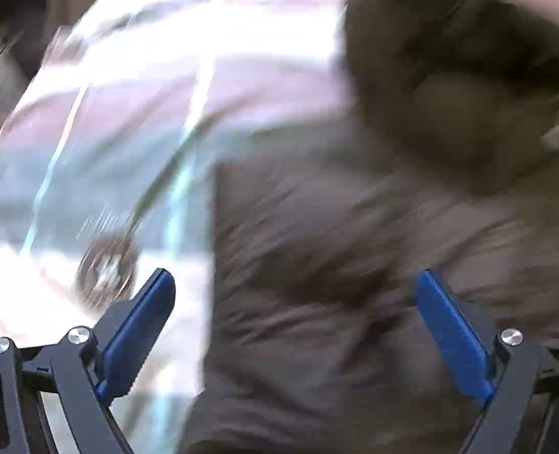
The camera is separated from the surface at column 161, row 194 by 280 mm.
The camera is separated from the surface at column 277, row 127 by 300 mm.
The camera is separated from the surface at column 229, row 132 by 302 mm.
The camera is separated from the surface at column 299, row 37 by 366 mm.
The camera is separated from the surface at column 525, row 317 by 215 mm.
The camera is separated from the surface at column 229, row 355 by 207 mm.
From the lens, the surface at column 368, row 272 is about 236 mm away.
